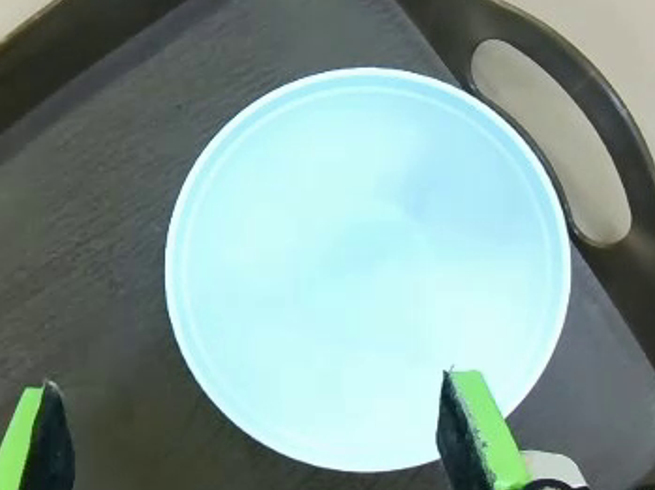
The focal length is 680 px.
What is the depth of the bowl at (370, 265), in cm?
19.1
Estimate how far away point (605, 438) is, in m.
0.225
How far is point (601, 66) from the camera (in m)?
0.246
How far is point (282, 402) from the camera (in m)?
0.183
